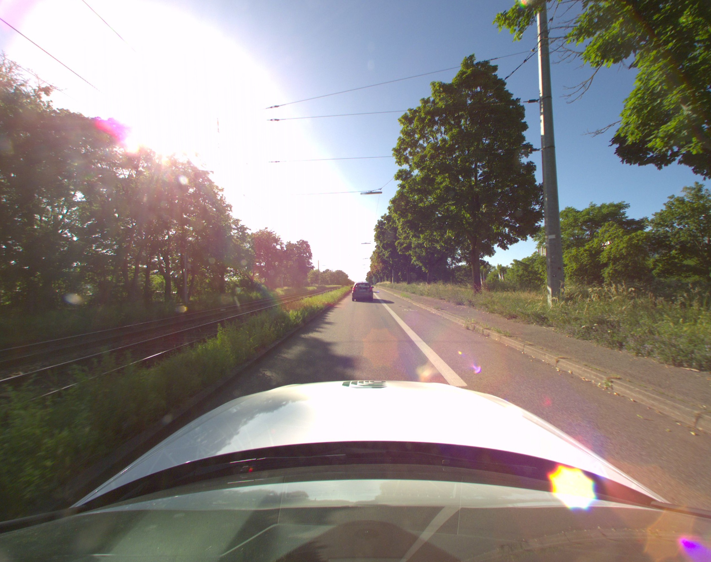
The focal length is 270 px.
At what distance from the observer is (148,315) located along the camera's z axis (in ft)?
39.9

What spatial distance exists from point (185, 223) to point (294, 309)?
18395mm

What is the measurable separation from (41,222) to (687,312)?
1089 inches

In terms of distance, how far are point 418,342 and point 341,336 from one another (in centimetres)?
209

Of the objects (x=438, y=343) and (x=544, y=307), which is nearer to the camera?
(x=438, y=343)

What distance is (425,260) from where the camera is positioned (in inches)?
1287

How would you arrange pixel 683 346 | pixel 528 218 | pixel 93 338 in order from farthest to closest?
pixel 528 218
pixel 93 338
pixel 683 346

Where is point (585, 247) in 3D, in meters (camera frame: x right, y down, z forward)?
(27.02, -3.84, 31.94)

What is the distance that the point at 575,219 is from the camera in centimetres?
3500

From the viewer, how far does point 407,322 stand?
382 inches

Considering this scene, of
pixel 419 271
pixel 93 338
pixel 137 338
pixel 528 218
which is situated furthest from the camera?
pixel 419 271

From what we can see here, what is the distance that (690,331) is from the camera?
480cm

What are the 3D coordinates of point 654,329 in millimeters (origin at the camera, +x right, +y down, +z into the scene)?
(5491, 928, 4962)

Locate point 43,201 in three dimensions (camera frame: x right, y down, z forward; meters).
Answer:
(-16.09, -3.88, 13.51)

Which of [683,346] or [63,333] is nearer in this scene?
[683,346]

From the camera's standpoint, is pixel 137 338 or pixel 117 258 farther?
pixel 117 258

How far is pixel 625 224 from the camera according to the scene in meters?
34.1

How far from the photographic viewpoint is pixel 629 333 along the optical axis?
5.35m

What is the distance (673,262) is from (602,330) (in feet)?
111

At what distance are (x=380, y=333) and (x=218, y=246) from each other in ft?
83.1

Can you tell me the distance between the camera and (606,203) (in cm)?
3541

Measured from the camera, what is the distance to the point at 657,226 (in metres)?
27.0

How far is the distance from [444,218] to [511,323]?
7049 millimetres
